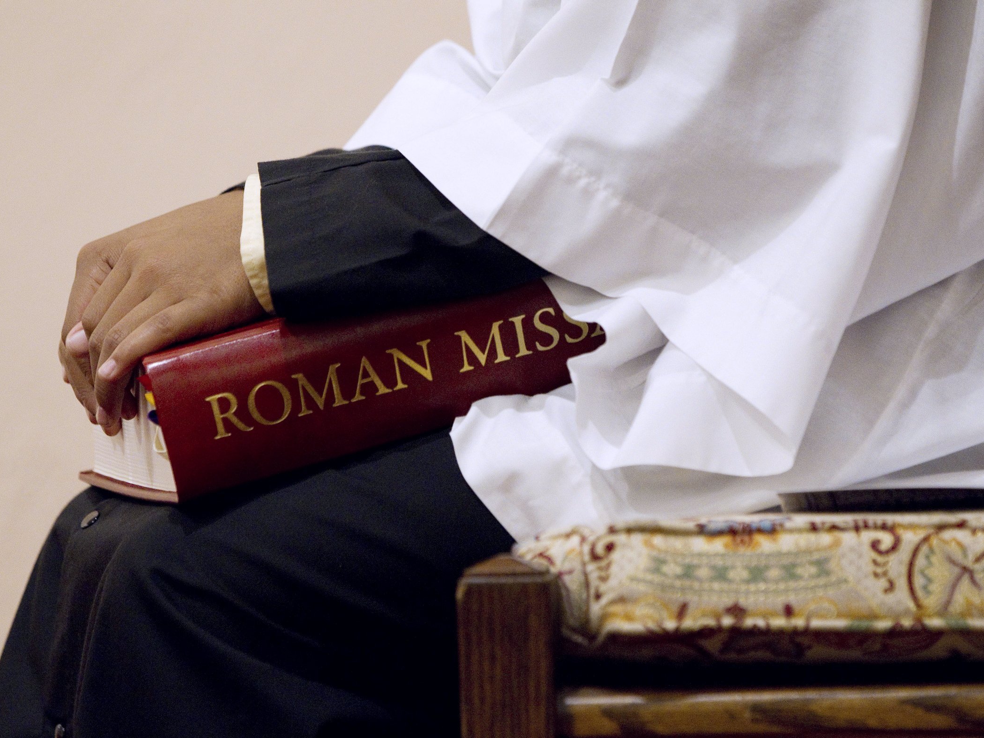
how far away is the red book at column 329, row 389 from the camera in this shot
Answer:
48.0 cm
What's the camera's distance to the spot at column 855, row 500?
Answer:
45.9 cm
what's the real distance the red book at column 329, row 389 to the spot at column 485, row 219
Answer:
10.7 cm
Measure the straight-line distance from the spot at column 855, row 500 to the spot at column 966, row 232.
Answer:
12.8 cm
